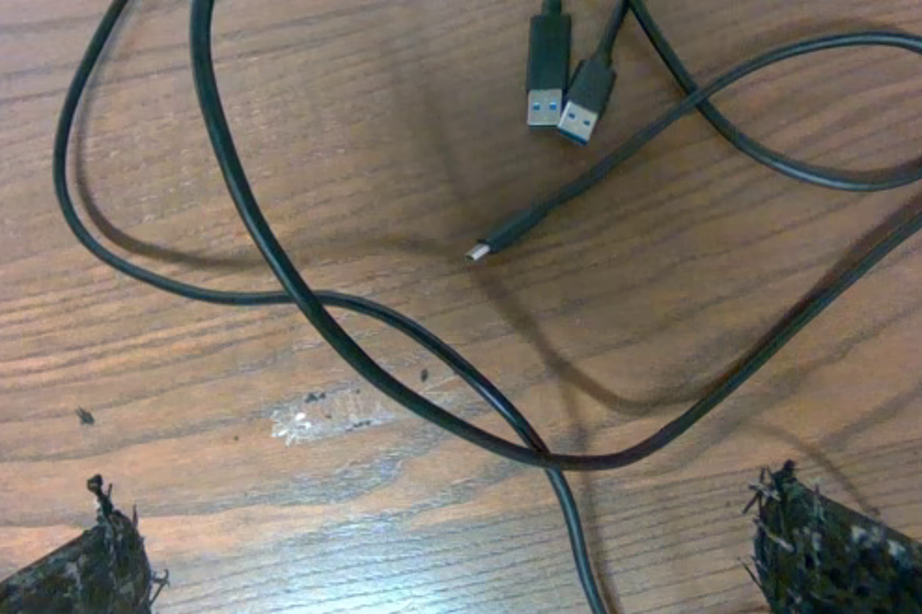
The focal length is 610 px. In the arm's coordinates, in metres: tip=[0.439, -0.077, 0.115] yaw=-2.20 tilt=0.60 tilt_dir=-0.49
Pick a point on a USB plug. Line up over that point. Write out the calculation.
USB plug: at (545, 83)
Where the gripper would land: (469, 487)
Error right in the image ~ 0.029 m
Error up in the image ~ 0.149 m
Image right, in the arm's axes = (cos(yaw), sin(yaw)) = (cos(-2.20), sin(-2.20)) = (-0.589, -0.808)
Image up, in the arm's axes = (-sin(yaw), cos(yaw)) = (0.808, -0.589)
Move = error right * image right + error up * image up = 0.029 * (-0.589, -0.808) + 0.149 * (0.808, -0.589) = (0.103, -0.111) m
Target = tip + move = (0.439, -0.077) + (0.103, -0.111) = (0.542, -0.188) m
Length of the move = sqrt(0.103**2 + (-0.111)**2) = 0.151 m
Lined up already (within 0.02 m)? 0.151 >= 0.02, so no
